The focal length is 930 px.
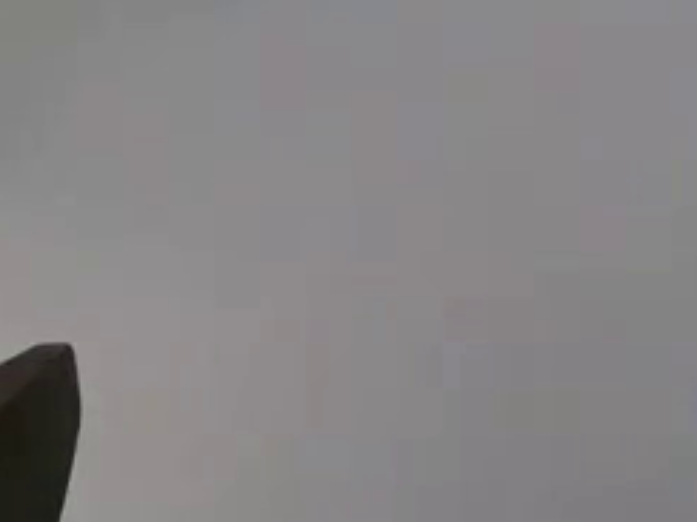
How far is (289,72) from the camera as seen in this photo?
225mm

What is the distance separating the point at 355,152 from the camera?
0.721 ft

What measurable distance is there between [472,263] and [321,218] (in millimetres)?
37

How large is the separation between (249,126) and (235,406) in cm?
6.7

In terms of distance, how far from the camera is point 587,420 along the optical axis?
202 millimetres

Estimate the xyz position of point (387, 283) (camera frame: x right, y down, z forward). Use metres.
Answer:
(0.008, 0.005, 0.212)

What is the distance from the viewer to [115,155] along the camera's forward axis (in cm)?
22.4

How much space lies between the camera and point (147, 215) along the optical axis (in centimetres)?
22.0

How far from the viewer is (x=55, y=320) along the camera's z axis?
0.710 ft

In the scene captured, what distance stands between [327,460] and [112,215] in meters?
0.077

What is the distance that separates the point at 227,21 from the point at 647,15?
0.336 feet

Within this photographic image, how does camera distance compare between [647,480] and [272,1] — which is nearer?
[647,480]

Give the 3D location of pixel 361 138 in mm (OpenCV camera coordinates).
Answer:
(3, -29, 220)

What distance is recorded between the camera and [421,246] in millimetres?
214

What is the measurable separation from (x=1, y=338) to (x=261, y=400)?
0.211ft

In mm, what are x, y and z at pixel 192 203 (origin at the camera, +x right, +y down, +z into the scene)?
(-38, -14, 220)

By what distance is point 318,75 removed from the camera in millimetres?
225

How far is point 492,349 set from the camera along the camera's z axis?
0.680ft
